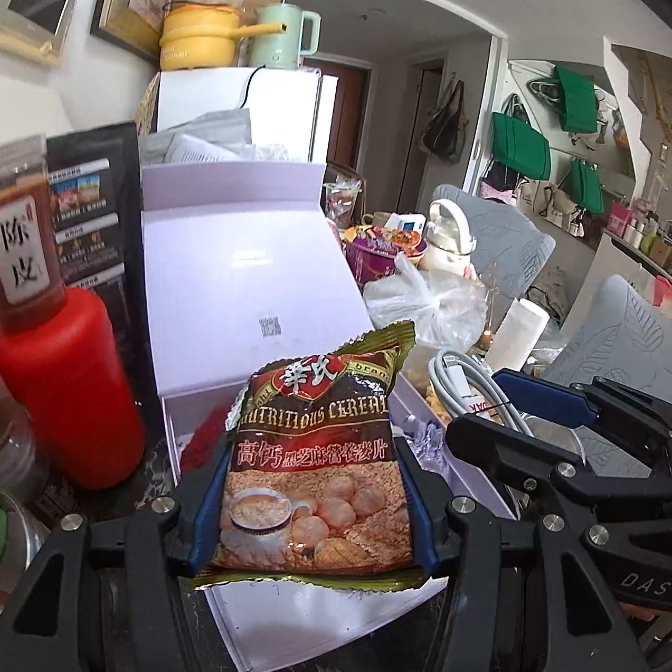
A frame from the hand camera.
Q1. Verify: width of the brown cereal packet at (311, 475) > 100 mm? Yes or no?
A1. No.

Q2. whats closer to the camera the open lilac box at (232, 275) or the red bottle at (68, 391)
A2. The red bottle.

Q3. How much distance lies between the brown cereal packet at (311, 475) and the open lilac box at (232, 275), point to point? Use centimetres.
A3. 26.3 cm.

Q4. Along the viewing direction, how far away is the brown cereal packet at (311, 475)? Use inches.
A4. 3.5 in.

